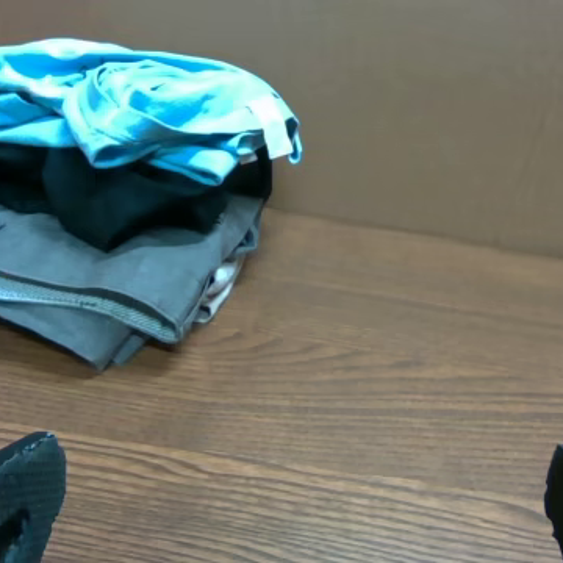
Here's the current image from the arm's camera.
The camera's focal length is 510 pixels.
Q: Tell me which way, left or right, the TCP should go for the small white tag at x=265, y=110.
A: left
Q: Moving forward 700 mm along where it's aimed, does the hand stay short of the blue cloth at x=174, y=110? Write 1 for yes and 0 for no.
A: 0
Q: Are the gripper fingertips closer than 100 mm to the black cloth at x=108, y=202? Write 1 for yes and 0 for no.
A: 0
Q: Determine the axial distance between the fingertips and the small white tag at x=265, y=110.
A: about 0.33 m
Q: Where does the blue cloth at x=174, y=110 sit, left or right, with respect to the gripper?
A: left
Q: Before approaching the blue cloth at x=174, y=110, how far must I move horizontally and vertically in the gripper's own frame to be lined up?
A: 0.09 m to the left, 0.03 m up
